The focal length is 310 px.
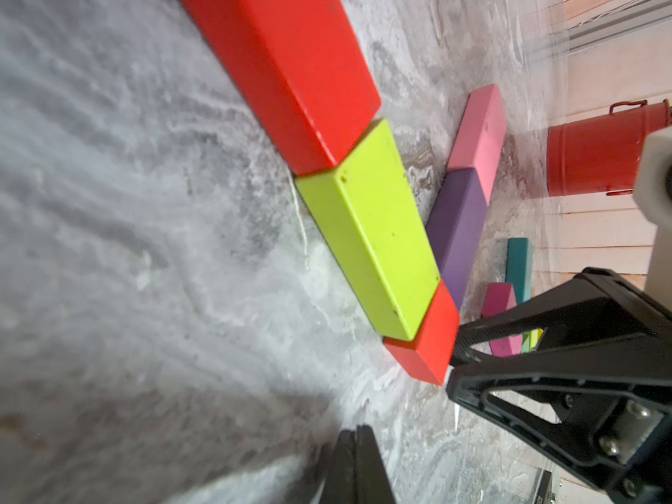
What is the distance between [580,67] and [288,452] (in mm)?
828

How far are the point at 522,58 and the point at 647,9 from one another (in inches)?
20.62

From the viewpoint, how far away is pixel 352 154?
76mm

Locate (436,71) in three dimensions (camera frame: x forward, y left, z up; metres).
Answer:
(0.145, -0.048, 0.079)

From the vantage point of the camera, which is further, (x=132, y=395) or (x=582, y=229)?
(x=582, y=229)

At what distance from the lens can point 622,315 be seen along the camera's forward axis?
127 millimetres

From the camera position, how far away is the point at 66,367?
49mm

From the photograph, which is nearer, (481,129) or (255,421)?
(255,421)

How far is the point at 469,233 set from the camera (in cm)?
14.1

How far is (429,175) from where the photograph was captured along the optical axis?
141 mm

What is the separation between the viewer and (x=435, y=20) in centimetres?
14.3

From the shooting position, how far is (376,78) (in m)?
0.109

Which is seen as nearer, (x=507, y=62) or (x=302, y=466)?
(x=302, y=466)

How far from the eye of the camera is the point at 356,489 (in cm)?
6.8

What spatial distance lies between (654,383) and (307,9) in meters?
0.151

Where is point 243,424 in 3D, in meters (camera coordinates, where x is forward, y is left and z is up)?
(0.071, 0.021, -0.037)

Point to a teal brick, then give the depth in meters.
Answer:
(518,265), 0.238 meters

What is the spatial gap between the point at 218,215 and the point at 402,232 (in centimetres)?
5.3
